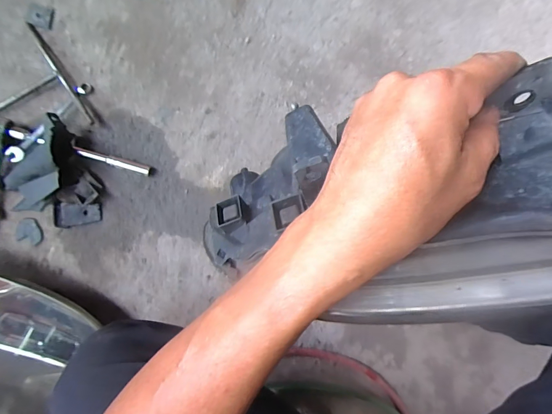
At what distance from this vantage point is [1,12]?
0.52 metres

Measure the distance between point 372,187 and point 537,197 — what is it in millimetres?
108

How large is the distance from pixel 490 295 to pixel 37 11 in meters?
0.70

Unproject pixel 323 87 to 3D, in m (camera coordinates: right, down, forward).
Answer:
(0.082, -0.207, 0.582)

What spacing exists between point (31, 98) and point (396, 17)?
24.55 inches

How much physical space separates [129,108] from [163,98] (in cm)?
5.6

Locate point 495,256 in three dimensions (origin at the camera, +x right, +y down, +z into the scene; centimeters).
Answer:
(12.1, 2.7, 18.5)

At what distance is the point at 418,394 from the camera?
60.7 centimetres

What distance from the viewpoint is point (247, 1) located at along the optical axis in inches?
22.24

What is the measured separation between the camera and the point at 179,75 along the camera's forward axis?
0.55 m

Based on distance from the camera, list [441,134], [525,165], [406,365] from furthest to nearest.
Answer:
[406,365] > [525,165] > [441,134]

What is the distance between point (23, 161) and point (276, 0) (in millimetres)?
474

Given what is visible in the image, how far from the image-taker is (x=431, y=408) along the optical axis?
612 millimetres

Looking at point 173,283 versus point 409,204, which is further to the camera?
point 173,283

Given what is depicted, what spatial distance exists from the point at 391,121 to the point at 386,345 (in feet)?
1.79

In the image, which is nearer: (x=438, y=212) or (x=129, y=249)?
(x=438, y=212)

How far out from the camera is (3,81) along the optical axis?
21.46 inches

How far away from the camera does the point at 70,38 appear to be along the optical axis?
0.53 meters

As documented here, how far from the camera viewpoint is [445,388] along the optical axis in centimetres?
61.5

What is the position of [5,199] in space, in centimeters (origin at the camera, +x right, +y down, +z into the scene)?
(-43.3, -1.2, 53.8)

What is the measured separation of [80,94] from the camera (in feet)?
1.72

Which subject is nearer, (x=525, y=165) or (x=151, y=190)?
(x=525, y=165)

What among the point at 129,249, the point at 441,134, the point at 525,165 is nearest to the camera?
the point at 441,134
